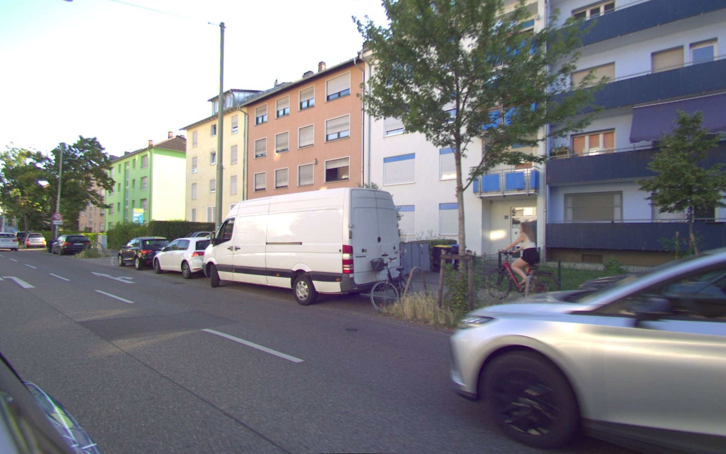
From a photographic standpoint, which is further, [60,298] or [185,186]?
[185,186]

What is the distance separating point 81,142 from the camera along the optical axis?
3302 centimetres

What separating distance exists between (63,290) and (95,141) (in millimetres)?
29538

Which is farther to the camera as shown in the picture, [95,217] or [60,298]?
[95,217]

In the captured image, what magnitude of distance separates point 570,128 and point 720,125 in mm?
10282

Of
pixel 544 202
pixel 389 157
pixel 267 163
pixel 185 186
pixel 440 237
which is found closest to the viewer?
pixel 544 202

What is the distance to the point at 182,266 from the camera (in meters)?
13.9

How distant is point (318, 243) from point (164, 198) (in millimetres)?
45586

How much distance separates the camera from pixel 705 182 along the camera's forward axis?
9796mm

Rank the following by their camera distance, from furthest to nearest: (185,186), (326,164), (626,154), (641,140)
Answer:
(185,186) > (326,164) > (626,154) > (641,140)

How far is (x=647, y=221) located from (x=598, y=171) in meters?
2.52

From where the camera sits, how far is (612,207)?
1607 cm

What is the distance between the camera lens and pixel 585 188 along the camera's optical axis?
16483 millimetres

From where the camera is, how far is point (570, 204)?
55.2ft

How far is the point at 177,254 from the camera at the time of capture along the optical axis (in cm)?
1408

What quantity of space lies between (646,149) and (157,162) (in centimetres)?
4848

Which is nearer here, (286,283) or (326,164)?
(286,283)

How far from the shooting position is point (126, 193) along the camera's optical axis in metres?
53.7

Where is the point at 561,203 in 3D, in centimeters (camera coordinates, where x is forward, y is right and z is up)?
(1707, 922, 97)

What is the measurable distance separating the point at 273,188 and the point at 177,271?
54.4ft

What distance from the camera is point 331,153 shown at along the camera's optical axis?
25.6 metres

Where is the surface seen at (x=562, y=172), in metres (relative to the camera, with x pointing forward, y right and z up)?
(16.07, 8.72, 2.21)

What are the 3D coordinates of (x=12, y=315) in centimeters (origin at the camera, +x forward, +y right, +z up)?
(705, -645, -163)
